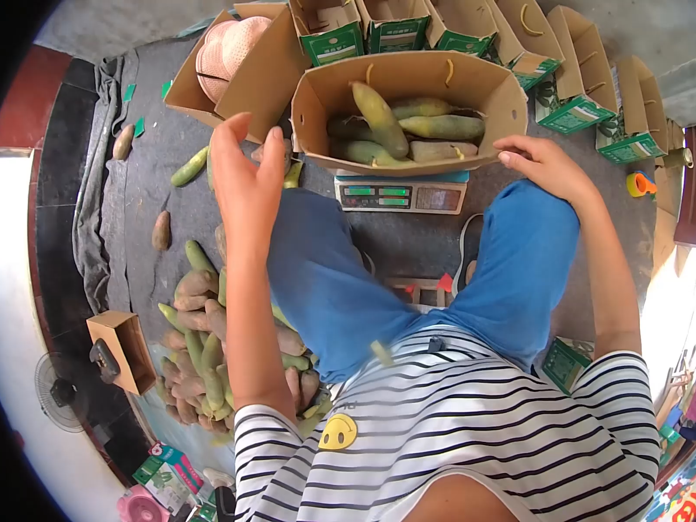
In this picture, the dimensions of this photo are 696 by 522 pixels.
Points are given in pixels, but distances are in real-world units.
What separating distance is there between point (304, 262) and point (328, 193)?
466 millimetres

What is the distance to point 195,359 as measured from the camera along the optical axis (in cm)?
79.2

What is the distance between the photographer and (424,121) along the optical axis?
465 millimetres

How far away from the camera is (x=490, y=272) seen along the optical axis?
0.358m

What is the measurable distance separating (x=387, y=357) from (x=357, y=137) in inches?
18.43

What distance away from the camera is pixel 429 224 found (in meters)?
0.701

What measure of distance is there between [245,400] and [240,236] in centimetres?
19.8

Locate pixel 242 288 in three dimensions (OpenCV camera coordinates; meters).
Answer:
(-0.101, 0.026, 0.240)

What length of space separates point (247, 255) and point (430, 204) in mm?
545

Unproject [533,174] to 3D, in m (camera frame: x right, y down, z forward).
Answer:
(0.219, -0.104, 0.251)

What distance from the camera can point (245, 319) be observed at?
9.82 inches

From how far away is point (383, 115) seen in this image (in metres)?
0.423

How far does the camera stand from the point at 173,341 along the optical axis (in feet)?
2.716

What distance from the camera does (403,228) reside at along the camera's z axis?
28.06 inches

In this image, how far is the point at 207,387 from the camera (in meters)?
0.675

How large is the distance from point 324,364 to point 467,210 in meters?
0.553

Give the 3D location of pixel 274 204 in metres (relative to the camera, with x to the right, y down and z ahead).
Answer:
(-0.066, -0.048, 0.226)

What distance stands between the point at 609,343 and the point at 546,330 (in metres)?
0.128
